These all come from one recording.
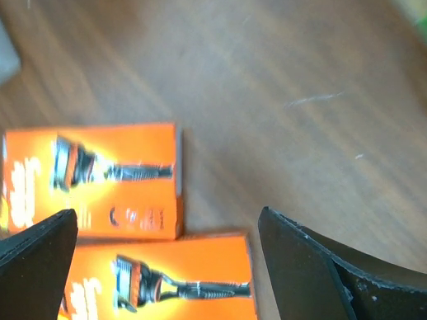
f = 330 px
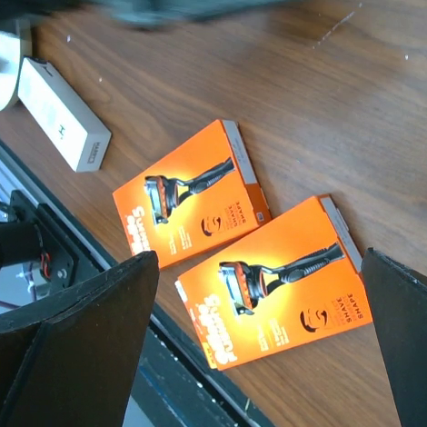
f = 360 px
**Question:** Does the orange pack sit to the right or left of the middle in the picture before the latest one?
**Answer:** left

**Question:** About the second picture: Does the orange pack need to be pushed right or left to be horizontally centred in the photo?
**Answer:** left

